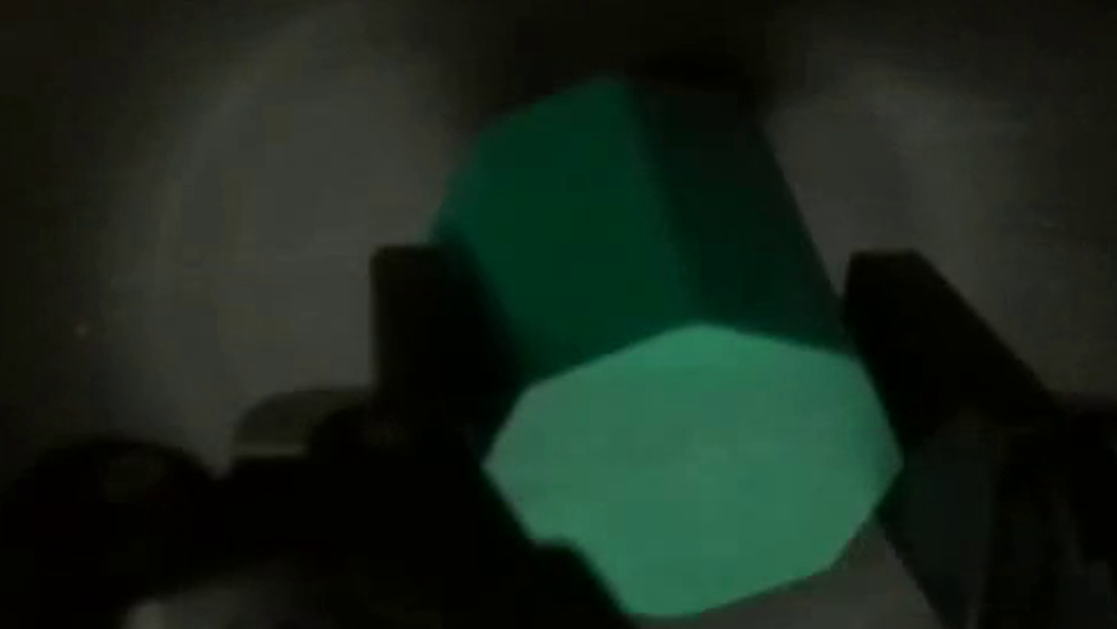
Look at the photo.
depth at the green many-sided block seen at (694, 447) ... 145 mm
